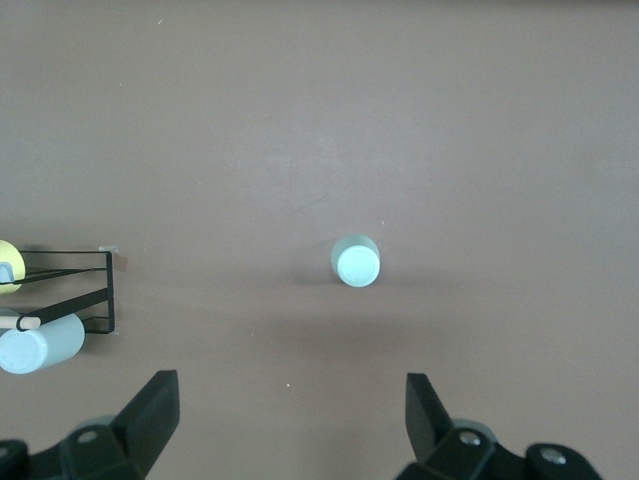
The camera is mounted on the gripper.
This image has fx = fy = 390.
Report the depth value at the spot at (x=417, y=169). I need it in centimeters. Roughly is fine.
Around 58 cm.

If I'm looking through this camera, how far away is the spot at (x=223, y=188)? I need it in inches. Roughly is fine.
Roughly 23 in from the viewpoint.

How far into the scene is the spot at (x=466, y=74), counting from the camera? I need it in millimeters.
About 564 mm.

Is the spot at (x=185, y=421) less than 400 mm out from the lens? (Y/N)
N

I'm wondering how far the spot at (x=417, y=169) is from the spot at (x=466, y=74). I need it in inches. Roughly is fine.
About 6 in.

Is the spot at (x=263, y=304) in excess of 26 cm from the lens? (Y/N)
Y

